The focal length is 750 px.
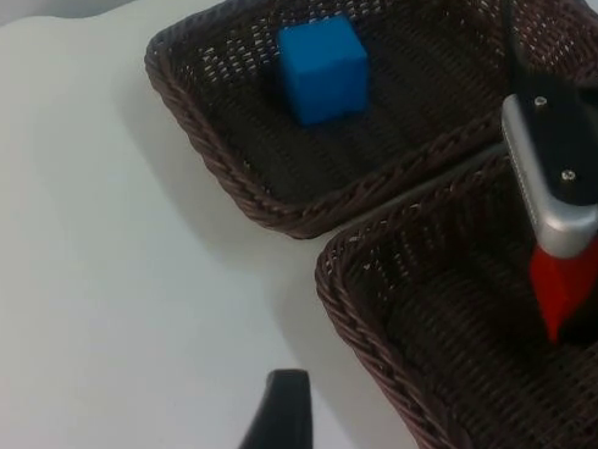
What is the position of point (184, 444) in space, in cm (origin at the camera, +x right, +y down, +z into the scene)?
(-6.6, 12.7, 43.4)

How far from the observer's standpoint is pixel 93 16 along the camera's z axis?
2.065ft

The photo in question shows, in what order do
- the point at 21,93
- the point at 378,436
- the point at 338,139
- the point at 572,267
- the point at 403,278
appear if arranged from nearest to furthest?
1. the point at 572,267
2. the point at 378,436
3. the point at 403,278
4. the point at 338,139
5. the point at 21,93

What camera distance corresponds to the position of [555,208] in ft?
1.009

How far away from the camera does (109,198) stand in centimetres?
52.7

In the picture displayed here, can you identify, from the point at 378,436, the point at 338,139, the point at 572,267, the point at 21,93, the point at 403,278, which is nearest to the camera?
the point at 572,267

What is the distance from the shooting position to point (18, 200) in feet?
1.723

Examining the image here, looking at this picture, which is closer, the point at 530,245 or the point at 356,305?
the point at 356,305

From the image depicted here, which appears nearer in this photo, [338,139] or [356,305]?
[356,305]

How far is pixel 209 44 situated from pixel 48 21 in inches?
7.04

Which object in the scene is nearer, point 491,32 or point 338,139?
point 338,139

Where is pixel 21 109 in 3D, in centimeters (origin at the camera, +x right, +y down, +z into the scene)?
(-21.4, -8.9, 57.2)

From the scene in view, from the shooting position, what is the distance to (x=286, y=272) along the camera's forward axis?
496mm

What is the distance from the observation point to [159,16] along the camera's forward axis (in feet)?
2.065

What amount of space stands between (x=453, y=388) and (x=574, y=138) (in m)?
0.177

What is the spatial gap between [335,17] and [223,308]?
21.9 cm

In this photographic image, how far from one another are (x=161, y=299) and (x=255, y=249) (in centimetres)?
7.1

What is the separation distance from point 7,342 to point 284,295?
177 millimetres

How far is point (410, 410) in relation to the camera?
0.384 m

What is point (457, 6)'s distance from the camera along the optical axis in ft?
1.972

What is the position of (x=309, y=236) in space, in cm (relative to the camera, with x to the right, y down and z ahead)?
(0.7, 0.7, 48.1)

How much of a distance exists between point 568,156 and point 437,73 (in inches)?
10.34

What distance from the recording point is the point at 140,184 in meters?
0.534
